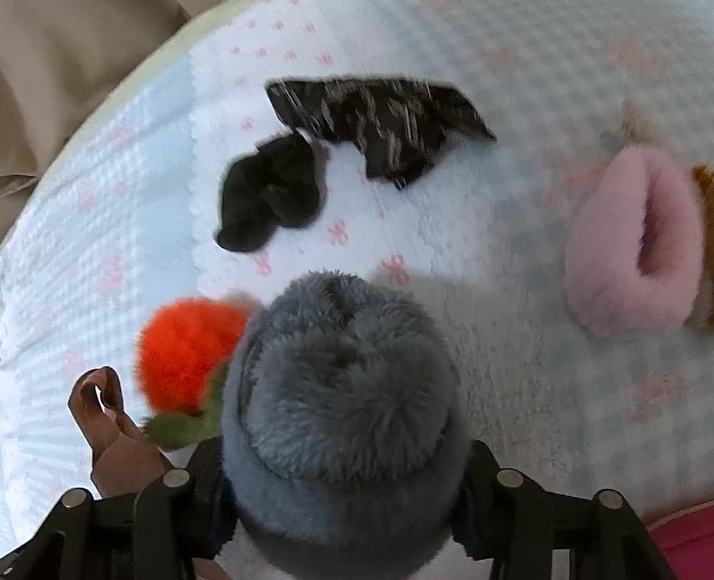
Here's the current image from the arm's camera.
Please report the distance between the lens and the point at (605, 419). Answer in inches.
~4.8 in

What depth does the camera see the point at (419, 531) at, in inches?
~2.6 in

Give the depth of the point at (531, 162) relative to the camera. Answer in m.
~0.159 m

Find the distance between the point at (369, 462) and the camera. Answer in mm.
~64 mm

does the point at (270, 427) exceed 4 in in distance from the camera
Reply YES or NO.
NO

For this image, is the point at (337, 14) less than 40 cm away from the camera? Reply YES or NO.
YES

